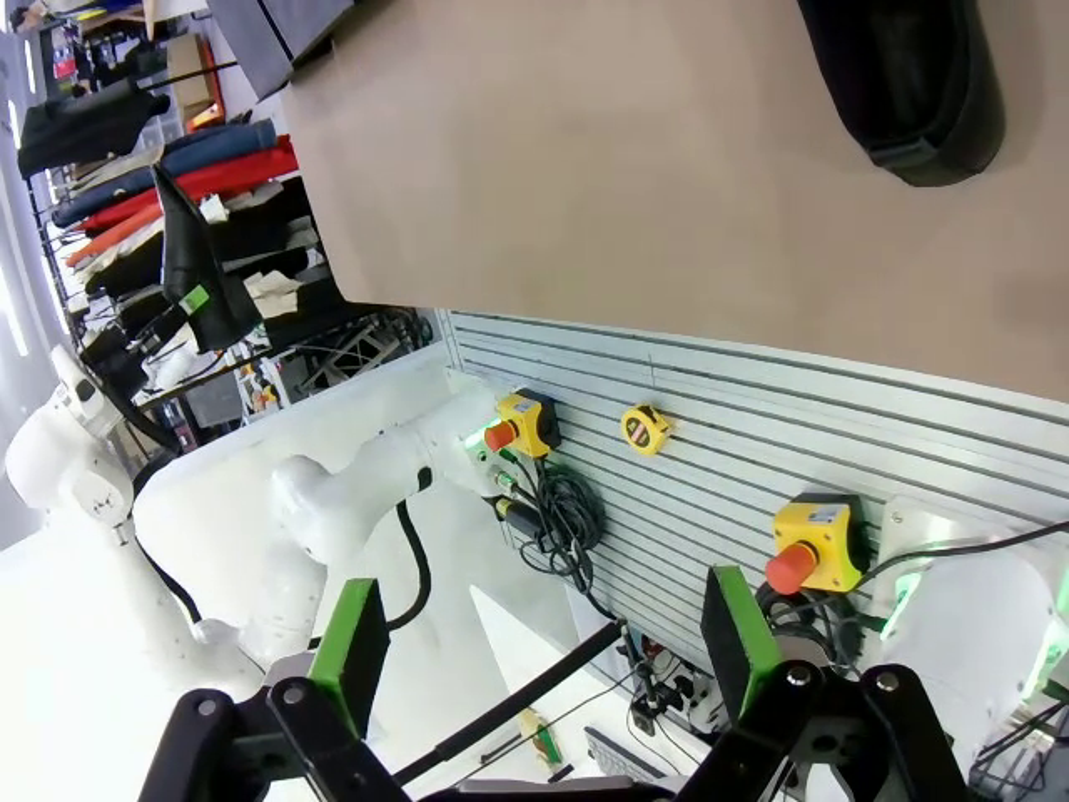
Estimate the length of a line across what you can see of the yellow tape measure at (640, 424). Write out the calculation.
True size ≈ 5.7 cm
Edges: (627, 411), (660, 444)
Size in pixels = sqrt((660 - 627)^2 + (444 - 411)^2) = 47 px
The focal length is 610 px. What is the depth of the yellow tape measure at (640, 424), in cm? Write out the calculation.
Distance = focal length * true size / size in pixels = 610 * 5.7 / 47 = 74.0 cm
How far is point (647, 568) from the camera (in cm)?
88.5
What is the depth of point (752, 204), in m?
0.338
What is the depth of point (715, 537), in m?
0.722
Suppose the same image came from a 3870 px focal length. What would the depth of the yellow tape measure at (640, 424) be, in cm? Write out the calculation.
Distance = focal length * true size / size in pixels = 3870 * 5.7 / 47 = 469.3 cm
